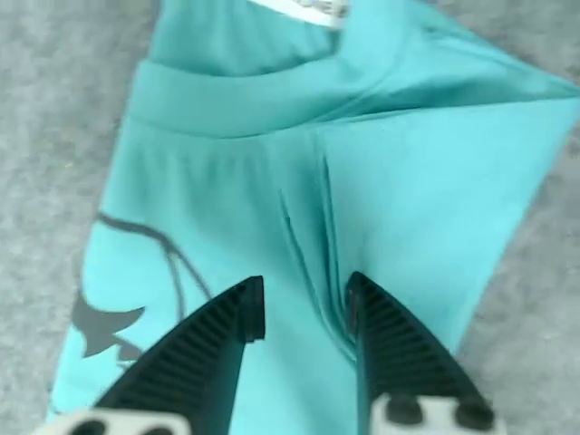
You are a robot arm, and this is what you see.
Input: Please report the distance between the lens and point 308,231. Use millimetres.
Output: 140 millimetres
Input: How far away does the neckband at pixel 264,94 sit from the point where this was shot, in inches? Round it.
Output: 5 inches
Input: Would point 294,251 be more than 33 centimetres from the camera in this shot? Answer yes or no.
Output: No
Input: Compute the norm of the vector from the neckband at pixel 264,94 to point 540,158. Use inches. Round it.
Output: 4 inches
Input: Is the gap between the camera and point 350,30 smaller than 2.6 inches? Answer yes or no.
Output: No
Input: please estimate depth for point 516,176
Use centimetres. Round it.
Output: 13 centimetres
